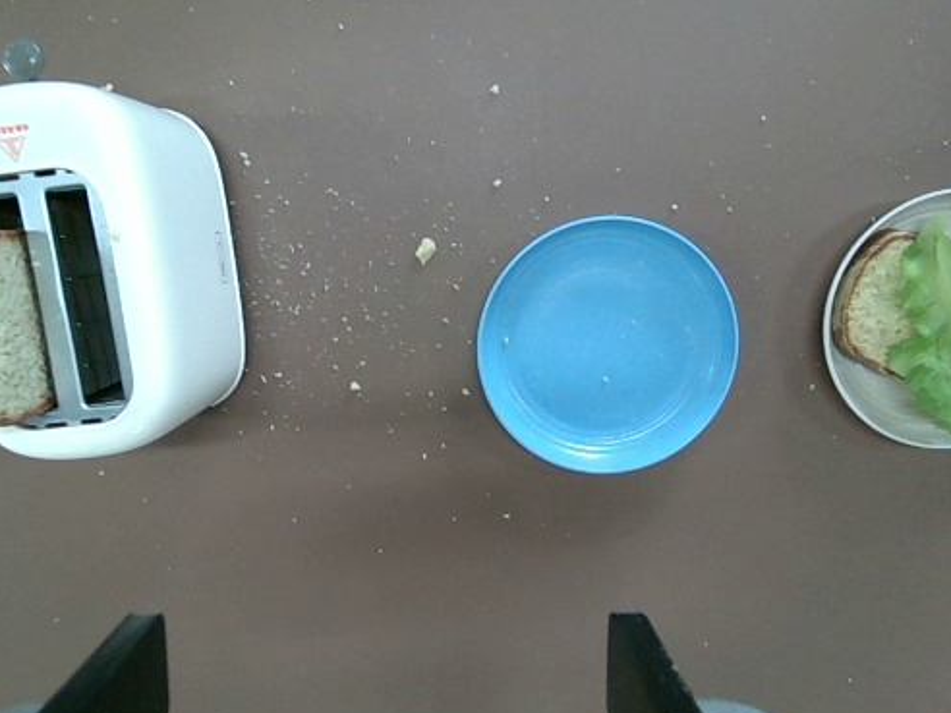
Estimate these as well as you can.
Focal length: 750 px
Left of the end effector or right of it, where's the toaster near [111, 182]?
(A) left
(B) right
A

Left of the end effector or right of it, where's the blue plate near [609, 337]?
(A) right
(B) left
A

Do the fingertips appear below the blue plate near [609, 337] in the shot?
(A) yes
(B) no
A

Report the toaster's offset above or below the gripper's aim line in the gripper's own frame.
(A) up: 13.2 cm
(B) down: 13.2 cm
A

